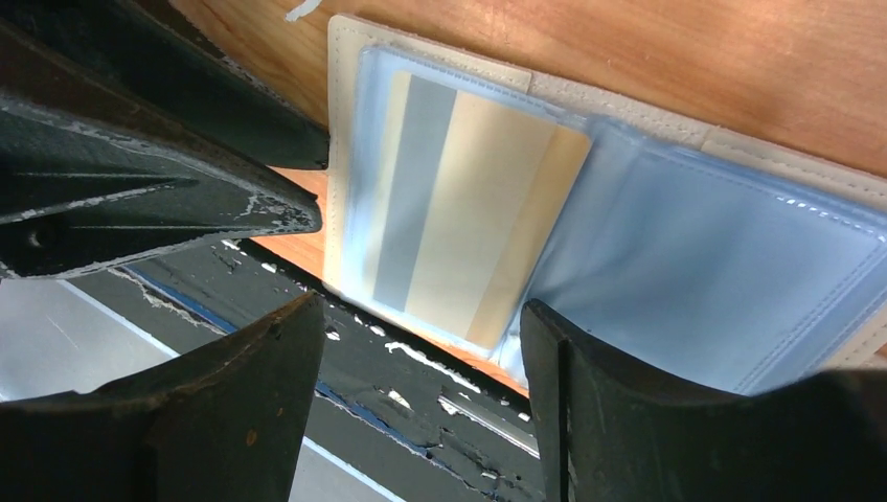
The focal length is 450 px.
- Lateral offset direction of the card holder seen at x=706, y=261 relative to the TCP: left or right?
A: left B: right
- B
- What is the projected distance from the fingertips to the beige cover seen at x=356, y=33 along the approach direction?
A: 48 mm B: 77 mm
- A
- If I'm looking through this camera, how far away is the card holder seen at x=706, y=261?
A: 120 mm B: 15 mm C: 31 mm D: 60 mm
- A
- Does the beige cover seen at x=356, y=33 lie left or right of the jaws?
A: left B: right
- A
